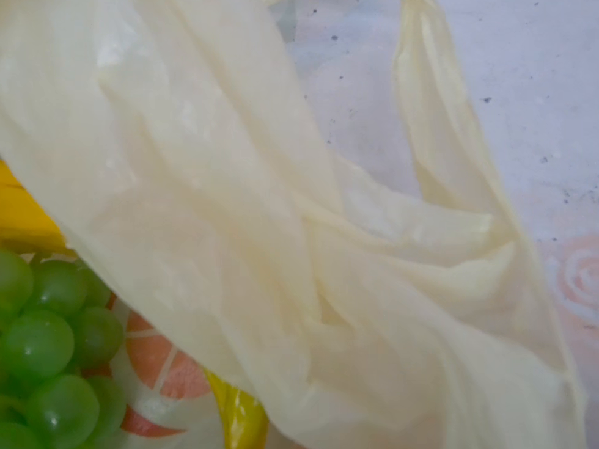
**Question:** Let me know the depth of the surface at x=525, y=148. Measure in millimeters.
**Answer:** 185 mm

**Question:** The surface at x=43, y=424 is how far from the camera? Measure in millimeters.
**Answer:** 99 mm

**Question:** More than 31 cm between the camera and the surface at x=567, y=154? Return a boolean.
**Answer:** false

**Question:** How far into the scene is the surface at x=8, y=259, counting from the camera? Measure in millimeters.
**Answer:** 105 mm

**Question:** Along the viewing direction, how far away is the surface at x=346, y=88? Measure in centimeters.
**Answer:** 19.3 cm

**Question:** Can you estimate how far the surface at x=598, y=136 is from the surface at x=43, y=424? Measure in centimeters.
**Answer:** 22.3 cm

